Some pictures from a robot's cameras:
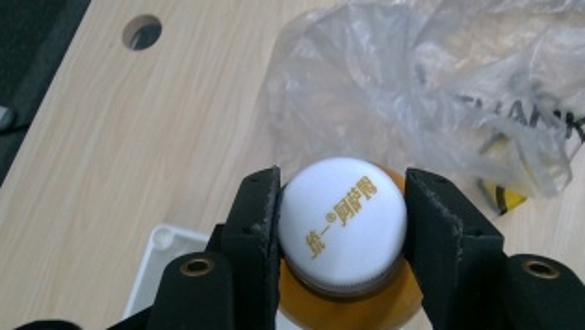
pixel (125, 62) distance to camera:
46.7cm
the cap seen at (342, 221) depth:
8.8cm
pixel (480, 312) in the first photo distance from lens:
7.3cm
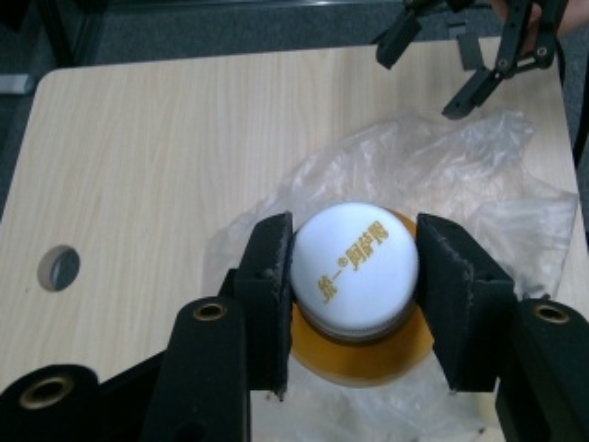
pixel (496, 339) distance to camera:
7.2cm
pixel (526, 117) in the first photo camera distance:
34.0cm
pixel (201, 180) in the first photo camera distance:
40.4cm
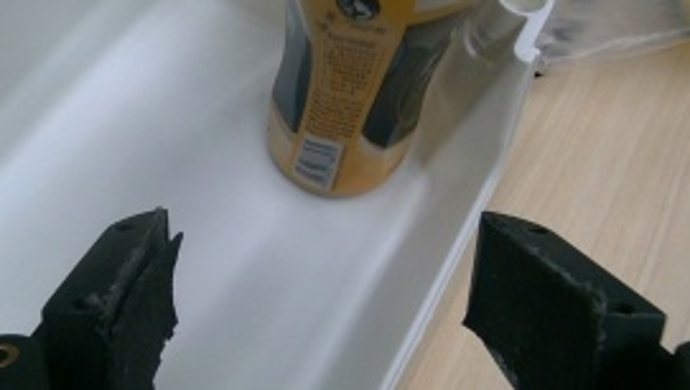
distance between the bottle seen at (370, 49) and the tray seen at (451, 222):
9.0cm
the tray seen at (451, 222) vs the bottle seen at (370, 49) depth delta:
6.8cm
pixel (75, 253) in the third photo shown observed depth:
21.1cm
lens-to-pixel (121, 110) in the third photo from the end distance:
44.7cm
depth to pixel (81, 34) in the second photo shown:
142.9cm
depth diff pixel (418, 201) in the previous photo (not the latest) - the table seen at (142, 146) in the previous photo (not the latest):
-8.8cm
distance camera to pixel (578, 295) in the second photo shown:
32.3cm
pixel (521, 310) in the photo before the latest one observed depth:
6.7cm
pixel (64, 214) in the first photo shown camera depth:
41.8cm
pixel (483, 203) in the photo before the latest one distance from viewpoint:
33.8cm
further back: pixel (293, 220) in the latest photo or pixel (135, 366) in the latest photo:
pixel (293, 220) in the latest photo
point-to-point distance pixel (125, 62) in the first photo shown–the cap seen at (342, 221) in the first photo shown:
44.9cm
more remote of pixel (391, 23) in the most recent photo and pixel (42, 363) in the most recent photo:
pixel (391, 23) in the most recent photo
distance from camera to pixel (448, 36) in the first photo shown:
40.2cm
